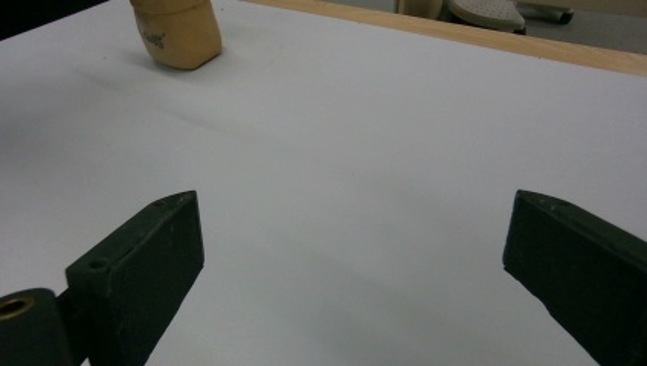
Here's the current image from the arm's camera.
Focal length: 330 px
> Does the tan cup at 177,35 appear deeper in the image than the white table at 366,130?
A: Yes
B: No
A
> what is distance of point 23,275 to the camera
A: 190 mm
B: 274 mm
A
> Quick one: depth of point 58,202?
A: 330 mm
B: 158 mm
C: 476 mm
D: 228 mm
D
> If I drew a straight line from the white table at 366,130 to point 29,170, how long would it be?
A: 262 mm
B: 400 mm
C: 613 mm
A
> Please report the distance between the lens and point 373,195.
A: 148 mm
B: 215 mm
B
